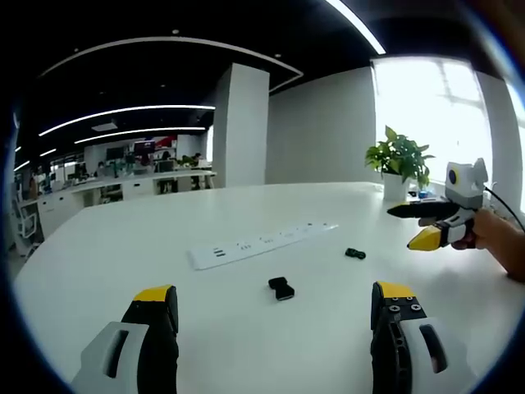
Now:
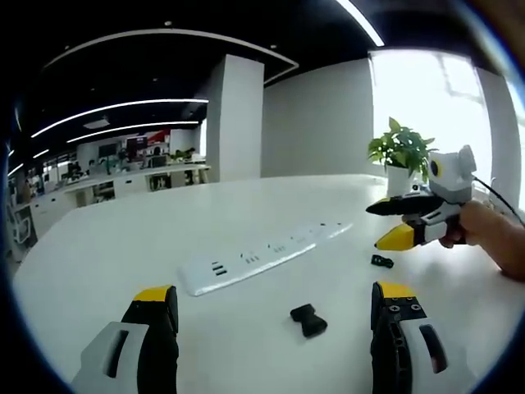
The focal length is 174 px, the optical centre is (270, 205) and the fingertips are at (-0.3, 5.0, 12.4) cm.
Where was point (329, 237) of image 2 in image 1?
[314, 234]
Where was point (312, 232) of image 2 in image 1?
[298, 230]
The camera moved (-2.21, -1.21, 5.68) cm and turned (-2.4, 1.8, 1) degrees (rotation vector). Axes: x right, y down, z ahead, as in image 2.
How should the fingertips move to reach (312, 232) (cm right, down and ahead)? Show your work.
Same point in image 1: (298, 230)
Lens distortion: small
With the camera's turn undone = (298, 230) rotated by (2.4, -1.8, -1) degrees = (293, 222)
Shift in x = 293 - 312 = -19 px
Pixels from centre = 293 - 270 = 23 px
Depth = (focal length × move right - pixels from centre × move ahead) / shift = (174 × (-2.21) - 23 × 5.68) / (-19) = (-384.54 - 130.64) / (-19) = -515.18 / (-19) = 27.1 cm
Right of the camera ≈ 6.7 cm
Down from the camera ≈ 4.3 cm
From the fingertips = (right, down, depth) - fingertips = (6.7, 4.3, 27.1) - (-0.3, 5.0, 12.4) = (7.0, -0.7, 14.7) cm
Between the fingers? no
